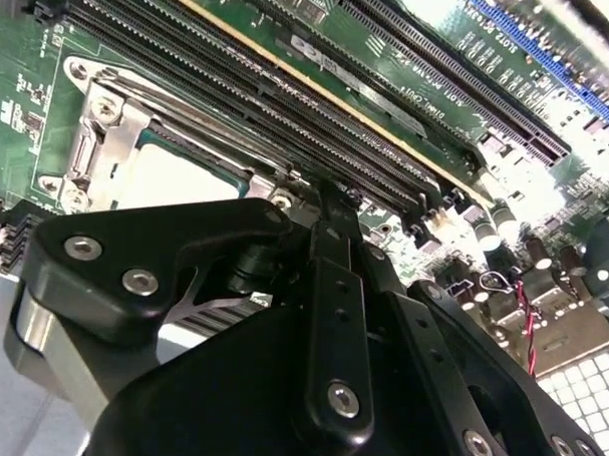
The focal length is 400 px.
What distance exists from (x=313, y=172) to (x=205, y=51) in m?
0.06

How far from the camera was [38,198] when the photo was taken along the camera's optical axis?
16.8 cm

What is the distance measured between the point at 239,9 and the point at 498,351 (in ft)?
0.38

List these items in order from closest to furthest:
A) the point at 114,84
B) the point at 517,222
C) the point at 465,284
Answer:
the point at 114,84, the point at 517,222, the point at 465,284

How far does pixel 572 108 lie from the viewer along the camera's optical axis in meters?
0.13

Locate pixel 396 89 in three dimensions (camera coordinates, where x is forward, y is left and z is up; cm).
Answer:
(12.8, -3.0, 4.5)

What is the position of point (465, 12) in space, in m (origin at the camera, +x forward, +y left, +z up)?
(0.112, -0.046, 0.061)

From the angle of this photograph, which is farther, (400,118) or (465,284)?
(465,284)

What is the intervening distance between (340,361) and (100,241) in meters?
0.05

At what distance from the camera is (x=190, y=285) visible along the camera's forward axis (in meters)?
0.09

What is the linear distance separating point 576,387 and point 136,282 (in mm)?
169

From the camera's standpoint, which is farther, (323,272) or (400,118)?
(400,118)

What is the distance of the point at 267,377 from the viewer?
0.07m

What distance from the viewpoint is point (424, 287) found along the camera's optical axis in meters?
0.12

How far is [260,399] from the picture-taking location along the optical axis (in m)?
0.07

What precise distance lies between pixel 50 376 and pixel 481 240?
147mm

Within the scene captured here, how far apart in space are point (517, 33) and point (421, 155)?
0.04 metres

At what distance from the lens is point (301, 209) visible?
14.9 cm

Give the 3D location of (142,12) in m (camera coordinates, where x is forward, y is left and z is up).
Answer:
(0.114, 0.047, 0.063)

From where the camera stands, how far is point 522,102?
0.13 metres

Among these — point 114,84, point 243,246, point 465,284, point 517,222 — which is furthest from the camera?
point 465,284

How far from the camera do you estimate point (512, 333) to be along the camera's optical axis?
0.593 ft

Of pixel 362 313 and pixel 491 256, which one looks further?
pixel 491 256
